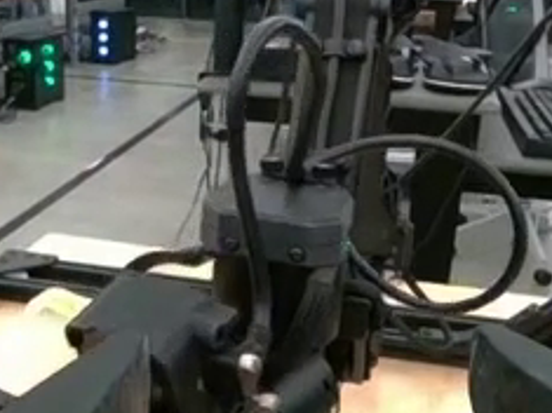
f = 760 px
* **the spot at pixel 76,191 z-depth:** 353 centimeters
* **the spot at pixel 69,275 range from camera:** 79 centimeters
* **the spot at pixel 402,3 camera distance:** 46 centimeters
